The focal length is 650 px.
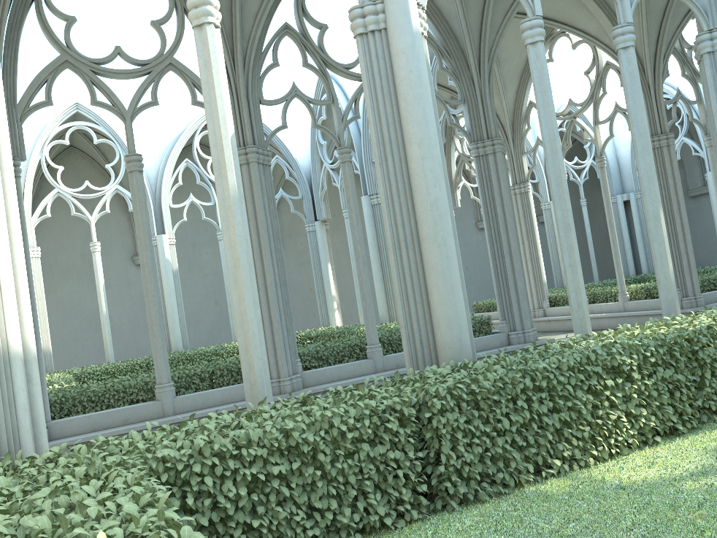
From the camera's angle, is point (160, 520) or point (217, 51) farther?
point (217, 51)

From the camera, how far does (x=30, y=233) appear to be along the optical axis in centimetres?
1607

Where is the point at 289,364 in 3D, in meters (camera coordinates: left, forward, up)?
(1.03, 9.63, -1.42)

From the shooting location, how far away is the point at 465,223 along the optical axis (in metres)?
27.0

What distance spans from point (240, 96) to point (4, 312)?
21.0ft

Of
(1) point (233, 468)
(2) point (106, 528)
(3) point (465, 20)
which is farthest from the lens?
(3) point (465, 20)

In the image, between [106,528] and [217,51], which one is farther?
[217,51]

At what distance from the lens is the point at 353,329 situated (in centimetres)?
1537

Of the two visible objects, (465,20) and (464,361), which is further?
(465,20)

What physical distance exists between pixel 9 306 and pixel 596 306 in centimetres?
1438

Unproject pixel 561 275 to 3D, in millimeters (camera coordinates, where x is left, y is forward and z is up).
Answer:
(-7275, 23280, -236)

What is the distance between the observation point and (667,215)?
1372cm

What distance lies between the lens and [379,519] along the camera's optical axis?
4.10 m

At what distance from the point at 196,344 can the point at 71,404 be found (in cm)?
1299

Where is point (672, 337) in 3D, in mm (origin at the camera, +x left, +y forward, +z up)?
(-2539, 5239, -554)

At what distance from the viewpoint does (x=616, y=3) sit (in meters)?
7.08

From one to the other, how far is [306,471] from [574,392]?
222 cm

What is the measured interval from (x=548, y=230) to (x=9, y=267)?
70.0ft

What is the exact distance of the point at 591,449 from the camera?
4837 mm

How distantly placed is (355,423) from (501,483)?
4.06ft

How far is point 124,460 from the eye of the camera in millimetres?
3567

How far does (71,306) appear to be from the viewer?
2018 centimetres

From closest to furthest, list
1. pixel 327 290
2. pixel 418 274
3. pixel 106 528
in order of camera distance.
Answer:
1. pixel 106 528
2. pixel 418 274
3. pixel 327 290
